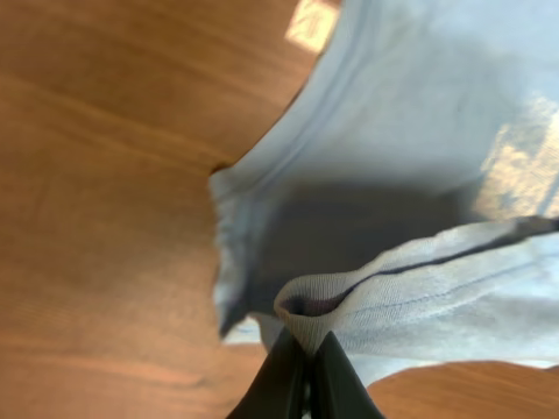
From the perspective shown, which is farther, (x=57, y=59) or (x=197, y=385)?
(x=197, y=385)

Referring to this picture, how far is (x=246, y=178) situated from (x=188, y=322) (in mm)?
110

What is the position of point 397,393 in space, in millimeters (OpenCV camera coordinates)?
(96, 149, 297)

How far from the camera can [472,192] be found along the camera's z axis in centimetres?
25.2

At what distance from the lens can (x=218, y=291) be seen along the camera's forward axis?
0.261 m

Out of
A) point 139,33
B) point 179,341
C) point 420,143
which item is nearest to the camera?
point 139,33

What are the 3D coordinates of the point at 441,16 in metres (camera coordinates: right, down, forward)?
(0.098, -0.117, 0.220)

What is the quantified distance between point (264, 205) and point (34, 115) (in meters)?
0.140

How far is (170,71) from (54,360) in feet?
0.684

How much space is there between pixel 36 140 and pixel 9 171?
25 mm

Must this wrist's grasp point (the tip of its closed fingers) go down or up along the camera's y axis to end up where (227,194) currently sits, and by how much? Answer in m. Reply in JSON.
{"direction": "up", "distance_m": 0.043}

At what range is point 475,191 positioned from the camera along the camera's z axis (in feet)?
0.826

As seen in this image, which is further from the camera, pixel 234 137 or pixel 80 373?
pixel 80 373

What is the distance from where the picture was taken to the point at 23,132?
0.742ft

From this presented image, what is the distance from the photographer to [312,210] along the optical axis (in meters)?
0.250

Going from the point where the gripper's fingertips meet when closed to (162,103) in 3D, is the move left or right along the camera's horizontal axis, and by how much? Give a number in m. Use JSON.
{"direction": "left", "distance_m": 0.074}

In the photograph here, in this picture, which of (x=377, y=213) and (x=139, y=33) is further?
(x=377, y=213)

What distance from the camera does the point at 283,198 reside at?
0.246m

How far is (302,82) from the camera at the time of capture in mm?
226

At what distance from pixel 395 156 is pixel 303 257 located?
0.091 m

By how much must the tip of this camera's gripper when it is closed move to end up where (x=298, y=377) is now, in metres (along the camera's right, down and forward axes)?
(-0.003, -0.002, -0.024)

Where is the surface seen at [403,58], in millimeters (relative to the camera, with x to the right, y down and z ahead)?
(76, -93, 226)

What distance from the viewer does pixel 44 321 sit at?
0.260m

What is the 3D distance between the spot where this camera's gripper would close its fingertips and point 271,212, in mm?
157

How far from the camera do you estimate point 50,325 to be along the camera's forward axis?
261 mm

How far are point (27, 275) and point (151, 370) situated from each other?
0.103m

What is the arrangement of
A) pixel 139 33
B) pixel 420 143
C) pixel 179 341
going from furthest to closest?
pixel 179 341 → pixel 420 143 → pixel 139 33
